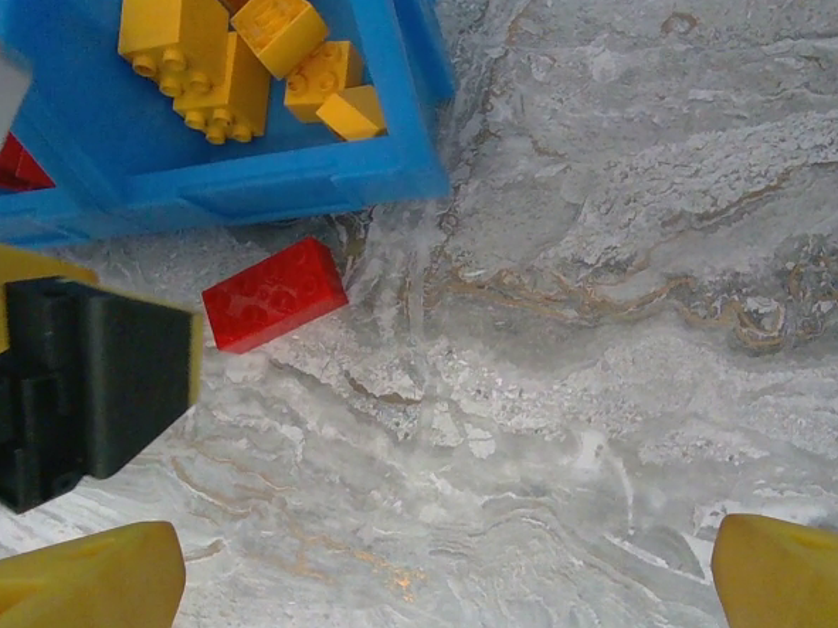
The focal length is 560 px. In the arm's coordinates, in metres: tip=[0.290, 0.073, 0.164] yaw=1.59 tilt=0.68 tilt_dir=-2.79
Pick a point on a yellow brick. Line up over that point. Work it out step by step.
Yellow brick: at (172, 34)
Going straight down, the gripper lands at: (539, 484)
Gap right in the picture ~ -0.136 m
Gap up in the picture ~ 0.191 m
Picture right, in the arm's axes = (cos(yaw), sin(yaw)) = (cos(1.59), sin(1.59)) = (-0.019, 1.000)
Picture up, in the arm's axes = (-sin(yaw), cos(yaw)) = (-1.000, -0.019)
Move = gap right * picture right + gap up * picture up = -0.136 * (-0.019, 1.000) + 0.191 * (-1.000, -0.019) = (-0.188, -0.140) m
Goal = tip + move = (0.290, 0.073) + (-0.188, -0.140) = (0.102, -0.067) m
Length of the move = sqrt((-0.188)**2 + (-0.140)**2) = 0.234 m
Already lined up (within 0.02 m)? 0.234 >= 0.02, so no
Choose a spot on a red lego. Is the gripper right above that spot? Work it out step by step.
Red lego: at (294, 287)
Going straight down, the gripper lands at: (539, 484)
Gap right in the picture ~ -0.106 m
Gap up in the picture ~ 0.091 m
Picture right, in the arm's axes = (cos(yaw), sin(yaw)) = (cos(1.59), sin(1.59)) = (-0.019, 1.000)
Picture up, in the arm's axes = (-sin(yaw), cos(yaw)) = (-1.000, -0.019)
Move = gap right * picture right + gap up * picture up = -0.106 * (-0.019, 1.000) + 0.091 * (-1.000, -0.019) = (-0.089, -0.108) m
Goal = tip + move = (0.290, 0.073) + (-0.089, -0.108) = (0.201, -0.035) m
Length of the move = sqrt((-0.089)**2 + (-0.108)**2) = 0.140 m
Lined up (within 0.02 m)? 0.140 >= 0.02, so no
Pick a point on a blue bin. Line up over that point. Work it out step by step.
Blue bin: at (131, 172)
Going straight down, the gripper lands at: (539, 484)
Gap right in the picture ~ -0.169 m
Gap up in the picture ~ 0.141 m
Picture right, in the arm's axes = (cos(yaw), sin(yaw)) = (cos(1.59), sin(1.59)) = (-0.019, 1.000)
Picture up, in the arm's axes = (-sin(yaw), cos(yaw)) = (-1.000, -0.019)
Move = gap right * picture right + gap up * picture up = -0.169 * (-0.019, 1.000) + 0.141 * (-1.000, -0.019) = (-0.138, -0.172) m
Goal = tip + move = (0.290, 0.073) + (-0.138, -0.172) = (0.152, -0.099) m
Length of the move = sqrt((-0.138)**2 + (-0.172)**2) = 0.221 m
Already lined up (within 0.02 m)? 0.221 >= 0.02, so no
